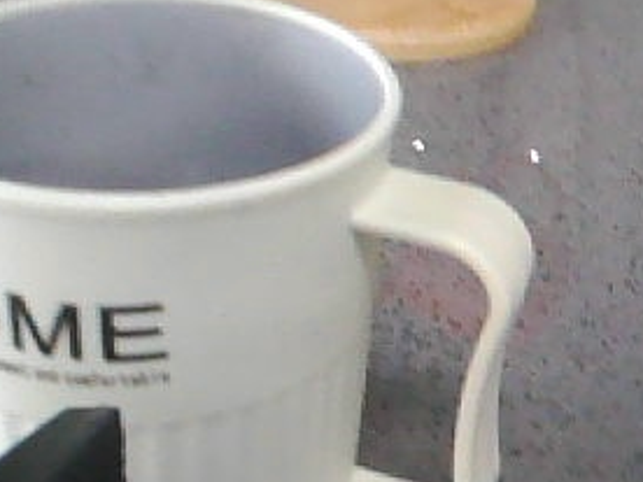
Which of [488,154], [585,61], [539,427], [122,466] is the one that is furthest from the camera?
[585,61]

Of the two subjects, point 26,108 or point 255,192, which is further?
point 26,108

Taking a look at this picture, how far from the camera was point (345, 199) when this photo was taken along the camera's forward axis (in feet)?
0.567

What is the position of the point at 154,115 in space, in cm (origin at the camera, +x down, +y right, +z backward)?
(-2.5, -3.3, -23.4)

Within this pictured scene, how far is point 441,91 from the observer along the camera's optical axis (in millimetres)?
408

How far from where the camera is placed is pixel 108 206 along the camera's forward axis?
15.7 centimetres

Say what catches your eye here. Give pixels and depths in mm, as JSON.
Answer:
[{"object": "cup", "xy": [129, 315], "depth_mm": 167}]

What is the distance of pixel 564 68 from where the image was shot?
1.410 feet

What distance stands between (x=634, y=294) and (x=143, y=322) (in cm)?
17.6

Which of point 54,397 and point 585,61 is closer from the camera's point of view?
point 54,397

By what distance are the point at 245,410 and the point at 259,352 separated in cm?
1.2

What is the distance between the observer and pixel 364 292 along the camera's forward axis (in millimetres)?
192

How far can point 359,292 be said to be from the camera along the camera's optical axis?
191mm

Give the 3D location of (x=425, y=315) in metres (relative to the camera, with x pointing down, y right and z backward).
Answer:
(0.019, 0.027, -0.297)

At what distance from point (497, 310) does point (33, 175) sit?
0.100 m

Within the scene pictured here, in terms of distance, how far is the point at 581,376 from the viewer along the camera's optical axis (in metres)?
0.276

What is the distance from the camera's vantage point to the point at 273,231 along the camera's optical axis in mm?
166

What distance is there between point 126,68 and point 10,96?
0.074 ft
